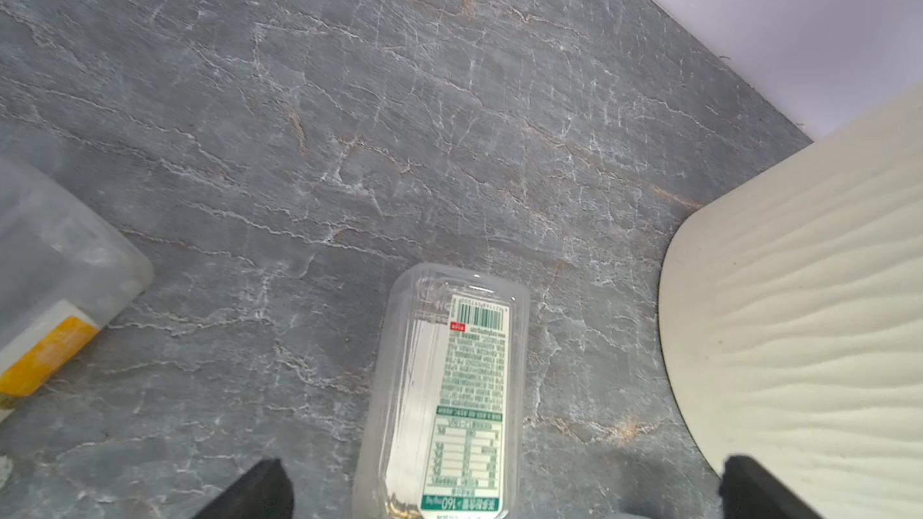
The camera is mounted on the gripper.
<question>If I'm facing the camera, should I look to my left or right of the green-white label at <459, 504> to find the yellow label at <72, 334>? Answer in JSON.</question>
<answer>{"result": "right"}</answer>
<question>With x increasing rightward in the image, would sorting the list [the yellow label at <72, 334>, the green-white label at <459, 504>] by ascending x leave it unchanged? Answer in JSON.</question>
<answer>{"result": "yes"}</answer>
